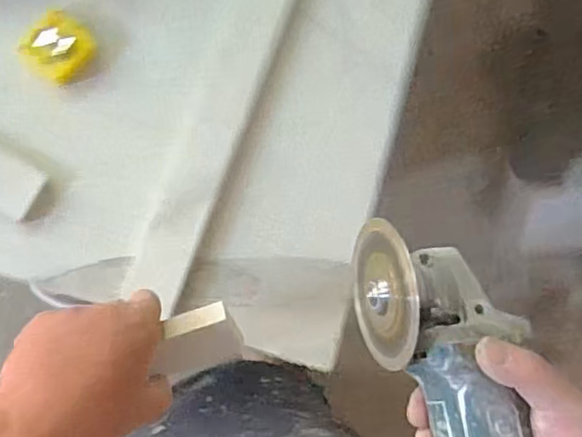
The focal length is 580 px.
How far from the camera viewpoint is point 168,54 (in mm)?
568

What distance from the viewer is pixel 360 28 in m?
0.620

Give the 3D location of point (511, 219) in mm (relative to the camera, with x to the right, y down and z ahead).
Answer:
(500, 9, 1474)

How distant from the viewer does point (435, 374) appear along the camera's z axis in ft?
1.220

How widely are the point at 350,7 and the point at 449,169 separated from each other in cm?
93.3

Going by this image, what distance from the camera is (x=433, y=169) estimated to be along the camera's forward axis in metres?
1.506

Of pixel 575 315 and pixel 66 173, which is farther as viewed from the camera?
pixel 575 315

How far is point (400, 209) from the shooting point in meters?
1.548

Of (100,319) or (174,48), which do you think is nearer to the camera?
(100,319)

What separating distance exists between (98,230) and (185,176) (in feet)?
0.320

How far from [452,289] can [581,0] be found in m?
1.430

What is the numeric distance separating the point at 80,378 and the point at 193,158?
11.38 inches

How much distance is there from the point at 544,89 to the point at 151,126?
139.7cm

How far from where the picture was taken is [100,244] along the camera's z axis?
529mm

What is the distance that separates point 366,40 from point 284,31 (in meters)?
0.085

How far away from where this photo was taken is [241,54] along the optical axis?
0.581 metres

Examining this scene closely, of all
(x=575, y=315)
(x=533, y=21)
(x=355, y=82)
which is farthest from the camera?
(x=533, y=21)

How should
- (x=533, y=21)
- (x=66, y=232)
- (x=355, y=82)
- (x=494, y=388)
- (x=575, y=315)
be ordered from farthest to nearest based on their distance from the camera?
1. (x=533, y=21)
2. (x=575, y=315)
3. (x=355, y=82)
4. (x=66, y=232)
5. (x=494, y=388)

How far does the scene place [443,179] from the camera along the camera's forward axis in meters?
1.507

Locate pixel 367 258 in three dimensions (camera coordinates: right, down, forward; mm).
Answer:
(50, 29, 416)

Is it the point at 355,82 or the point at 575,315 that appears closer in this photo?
the point at 355,82

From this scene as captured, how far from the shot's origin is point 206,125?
22.03 inches

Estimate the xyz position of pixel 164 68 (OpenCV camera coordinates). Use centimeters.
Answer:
(-12.7, -14.5, 56.4)
